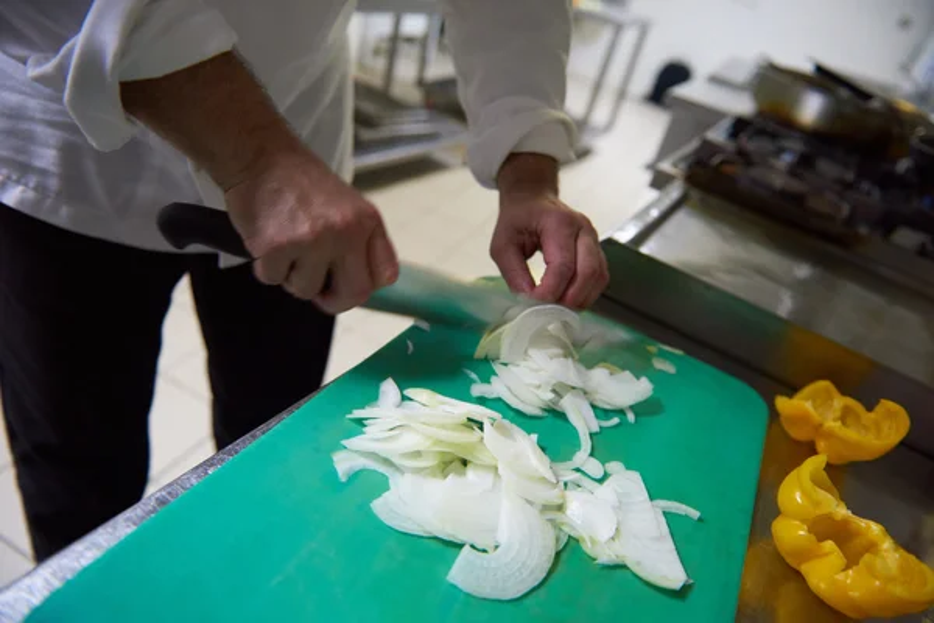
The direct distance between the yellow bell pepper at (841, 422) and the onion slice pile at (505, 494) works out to 10.7 inches.
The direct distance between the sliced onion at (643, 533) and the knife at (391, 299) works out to 9.0 inches.
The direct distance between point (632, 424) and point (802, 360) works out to 7.4 inches.
